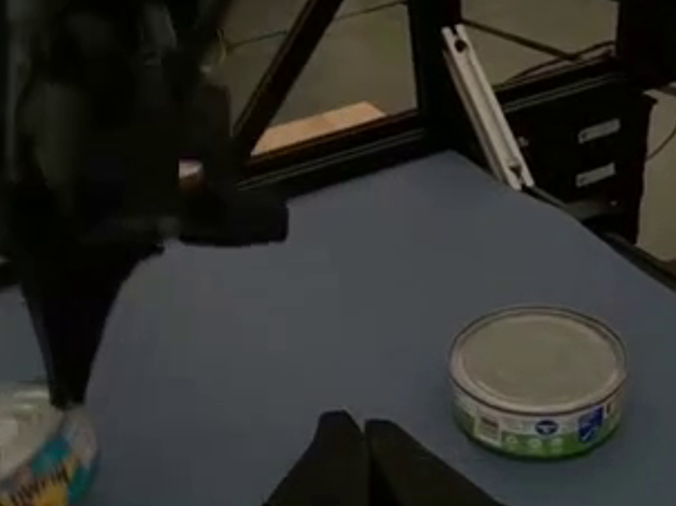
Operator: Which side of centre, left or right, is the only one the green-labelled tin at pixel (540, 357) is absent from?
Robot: left
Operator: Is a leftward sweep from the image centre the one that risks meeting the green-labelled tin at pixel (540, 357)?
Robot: no
